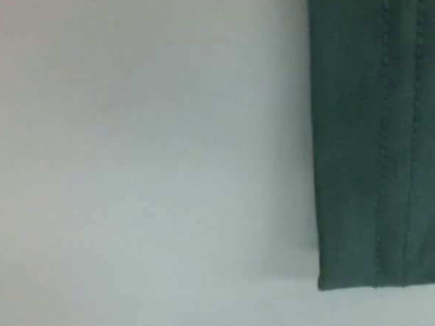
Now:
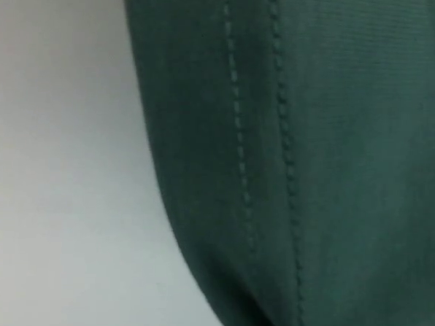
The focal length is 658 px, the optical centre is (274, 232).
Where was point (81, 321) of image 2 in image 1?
out of view
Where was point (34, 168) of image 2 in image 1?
[101, 278]
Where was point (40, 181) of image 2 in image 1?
[107, 288]
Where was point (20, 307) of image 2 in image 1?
out of view
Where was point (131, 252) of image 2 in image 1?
out of view
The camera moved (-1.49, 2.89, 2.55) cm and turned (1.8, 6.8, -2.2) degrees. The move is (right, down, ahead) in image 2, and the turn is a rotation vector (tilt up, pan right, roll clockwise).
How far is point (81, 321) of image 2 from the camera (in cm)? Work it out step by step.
In image 1: out of view, so can't triangulate
Depth ~ 15.6 cm
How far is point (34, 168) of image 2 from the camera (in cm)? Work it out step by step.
In image 1: (101, 278)
Lens distortion: small
With the camera's turn undone = (101, 278) rotated by (-1.8, -6.8, 2.2) degrees = (12, 293)
Shift in y = 293 - 168 = 125 px
Pixels from centre = 293 - 232 = 61 px
Depth = (focal length * move down - pixels from centre * move ahead) / shift = (658 * 2.89 - 61 * 2.55) / 125 = (1901.62 - 155.55) / 125 = 1746.07 / 125 = 14.0 cm
